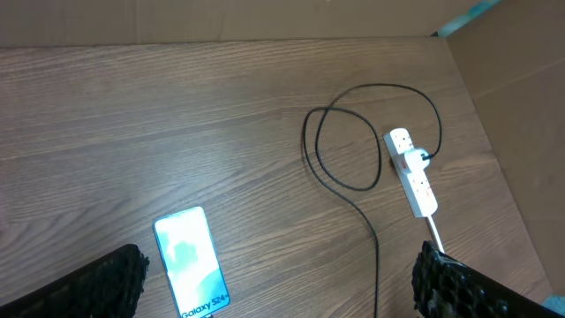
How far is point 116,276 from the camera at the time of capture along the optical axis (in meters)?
0.080

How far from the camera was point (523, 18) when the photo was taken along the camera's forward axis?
729 millimetres

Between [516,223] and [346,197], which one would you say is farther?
[516,223]

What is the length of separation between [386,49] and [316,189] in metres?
0.465

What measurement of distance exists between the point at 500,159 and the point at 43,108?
1.103 m

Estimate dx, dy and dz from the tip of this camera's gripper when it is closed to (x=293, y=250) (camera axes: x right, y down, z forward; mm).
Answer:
(19, 130, 423)

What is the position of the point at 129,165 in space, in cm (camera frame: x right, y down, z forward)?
(-23.9, 0.9, 44.2)

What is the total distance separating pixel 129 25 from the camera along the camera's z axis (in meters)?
0.452

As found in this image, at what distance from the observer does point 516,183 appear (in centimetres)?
83.5

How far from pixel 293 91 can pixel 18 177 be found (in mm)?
472

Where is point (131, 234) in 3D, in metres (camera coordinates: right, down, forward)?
(-0.224, 0.110, 0.419)

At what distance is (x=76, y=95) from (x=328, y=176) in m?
0.459

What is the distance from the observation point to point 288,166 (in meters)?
0.557

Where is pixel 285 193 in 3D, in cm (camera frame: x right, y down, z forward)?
(0.4, 6.3, 54.0)

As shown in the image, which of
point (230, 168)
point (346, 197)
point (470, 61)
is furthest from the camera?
point (470, 61)

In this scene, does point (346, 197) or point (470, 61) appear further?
point (470, 61)

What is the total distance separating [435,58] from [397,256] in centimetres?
61.2

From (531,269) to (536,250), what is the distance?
0.070 m

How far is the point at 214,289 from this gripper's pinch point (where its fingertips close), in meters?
0.396

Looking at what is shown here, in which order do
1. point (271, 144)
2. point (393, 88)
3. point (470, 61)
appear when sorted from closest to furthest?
point (271, 144), point (393, 88), point (470, 61)

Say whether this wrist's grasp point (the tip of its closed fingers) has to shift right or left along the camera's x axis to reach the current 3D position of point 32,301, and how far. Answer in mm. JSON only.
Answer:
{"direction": "left", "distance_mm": 50}

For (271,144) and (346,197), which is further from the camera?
(346,197)

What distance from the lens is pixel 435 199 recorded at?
0.708 meters

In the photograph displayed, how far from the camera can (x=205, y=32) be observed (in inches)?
20.81

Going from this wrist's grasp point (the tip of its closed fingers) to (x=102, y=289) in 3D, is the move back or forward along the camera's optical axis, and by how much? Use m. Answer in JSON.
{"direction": "back", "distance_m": 0.021}

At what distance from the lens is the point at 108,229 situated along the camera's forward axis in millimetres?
409

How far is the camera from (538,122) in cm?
75.3
